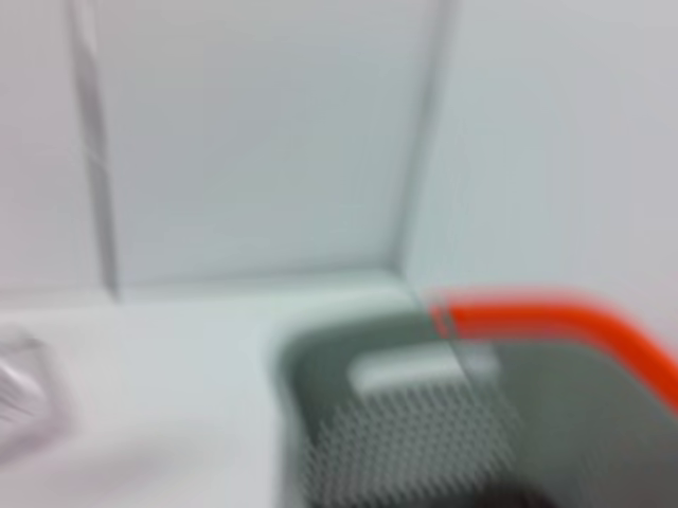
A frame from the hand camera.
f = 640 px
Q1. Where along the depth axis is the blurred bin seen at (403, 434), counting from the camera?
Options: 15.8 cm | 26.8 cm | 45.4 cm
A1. 45.4 cm

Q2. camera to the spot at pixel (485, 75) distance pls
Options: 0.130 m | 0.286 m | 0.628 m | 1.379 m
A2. 0.628 m

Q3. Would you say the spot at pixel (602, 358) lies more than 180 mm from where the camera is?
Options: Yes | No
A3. Yes

